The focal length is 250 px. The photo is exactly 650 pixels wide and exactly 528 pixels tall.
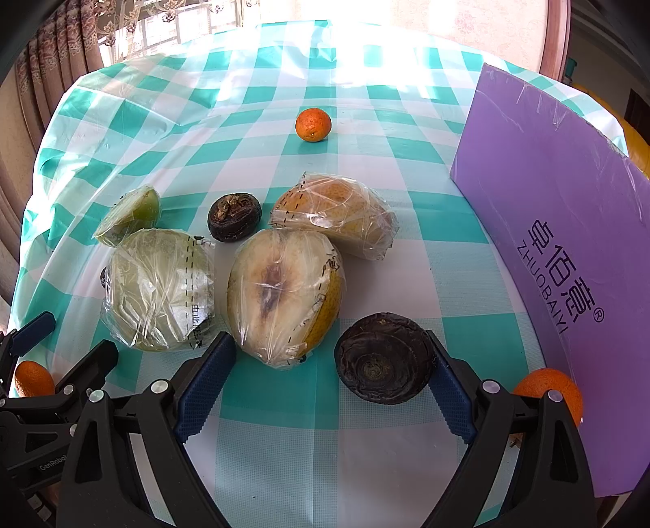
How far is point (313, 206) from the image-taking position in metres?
0.101

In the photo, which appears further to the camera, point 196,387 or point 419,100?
point 419,100

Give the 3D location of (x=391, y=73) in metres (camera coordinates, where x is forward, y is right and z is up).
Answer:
(0.369, 0.126, 0.385)

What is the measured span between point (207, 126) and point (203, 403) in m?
0.374

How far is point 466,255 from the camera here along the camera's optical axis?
5.98 inches

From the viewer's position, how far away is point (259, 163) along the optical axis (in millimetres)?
219

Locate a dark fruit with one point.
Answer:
(384,364)

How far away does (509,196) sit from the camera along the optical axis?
0.128 metres

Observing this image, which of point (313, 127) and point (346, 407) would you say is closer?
point (346, 407)

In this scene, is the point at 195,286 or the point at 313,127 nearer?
the point at 195,286

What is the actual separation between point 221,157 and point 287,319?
218 mm

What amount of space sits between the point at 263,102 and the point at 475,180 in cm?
37.1

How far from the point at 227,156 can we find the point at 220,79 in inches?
12.19

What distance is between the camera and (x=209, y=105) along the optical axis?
35.7 centimetres

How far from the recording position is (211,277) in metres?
0.108

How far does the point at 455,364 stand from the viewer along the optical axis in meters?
0.081

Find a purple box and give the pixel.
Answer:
[561, 244]

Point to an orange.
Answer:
[547, 378]

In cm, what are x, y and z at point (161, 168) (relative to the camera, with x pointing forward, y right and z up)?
(23.2, -19.4, 12.0)

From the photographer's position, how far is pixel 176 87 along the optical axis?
31.5cm
